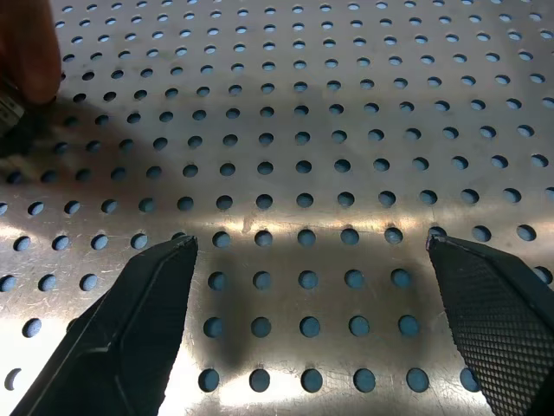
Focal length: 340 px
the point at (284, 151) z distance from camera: 149 millimetres
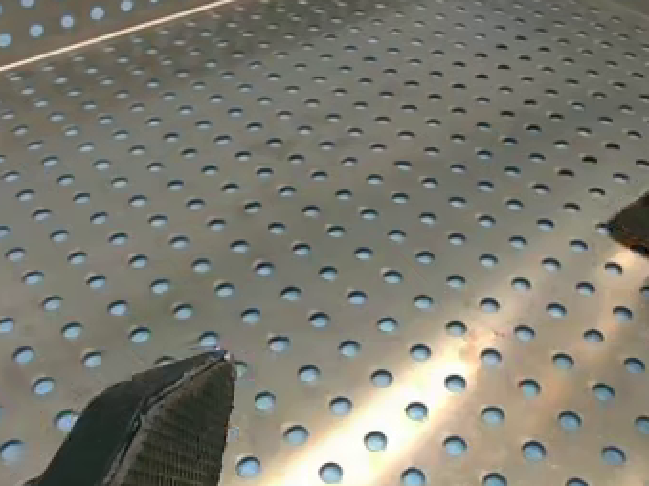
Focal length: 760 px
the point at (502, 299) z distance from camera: 248 millimetres
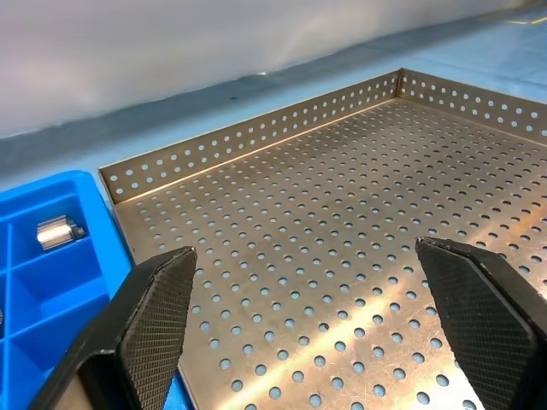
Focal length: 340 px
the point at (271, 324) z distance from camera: 217 millimetres
